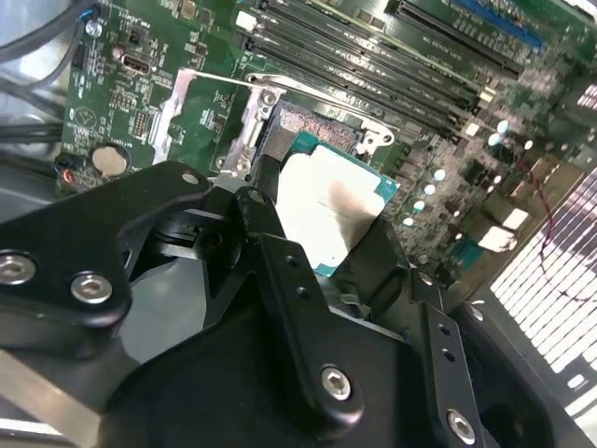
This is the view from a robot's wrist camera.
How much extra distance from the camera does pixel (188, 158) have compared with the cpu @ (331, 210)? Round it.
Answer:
4 inches
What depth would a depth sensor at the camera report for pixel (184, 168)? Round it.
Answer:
4 inches
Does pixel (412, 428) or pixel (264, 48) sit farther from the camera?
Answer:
pixel (264, 48)
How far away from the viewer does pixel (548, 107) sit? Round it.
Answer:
10 inches
